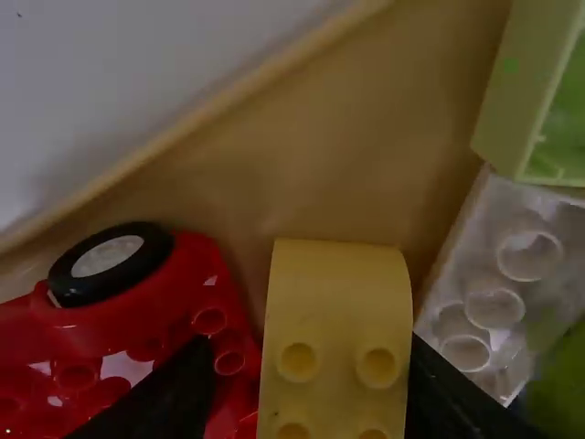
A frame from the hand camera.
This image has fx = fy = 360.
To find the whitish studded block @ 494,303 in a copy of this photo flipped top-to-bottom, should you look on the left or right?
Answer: right
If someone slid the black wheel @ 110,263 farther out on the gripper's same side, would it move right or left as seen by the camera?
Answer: left
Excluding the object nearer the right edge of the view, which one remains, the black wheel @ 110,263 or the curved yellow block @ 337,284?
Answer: the black wheel
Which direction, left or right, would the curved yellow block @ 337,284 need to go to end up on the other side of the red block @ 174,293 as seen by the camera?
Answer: left
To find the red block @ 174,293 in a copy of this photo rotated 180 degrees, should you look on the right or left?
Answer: right
